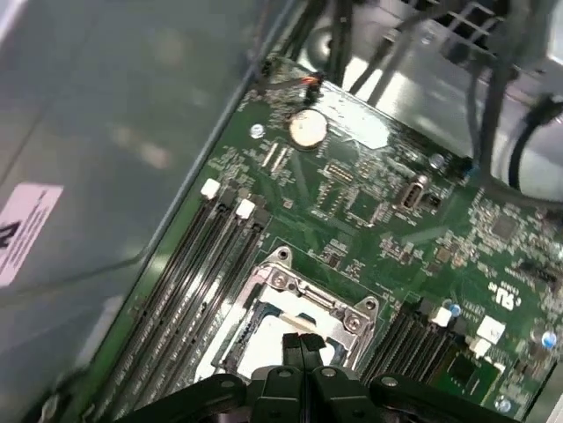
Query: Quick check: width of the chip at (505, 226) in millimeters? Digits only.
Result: 12
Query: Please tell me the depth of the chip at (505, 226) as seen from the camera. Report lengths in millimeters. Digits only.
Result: 193
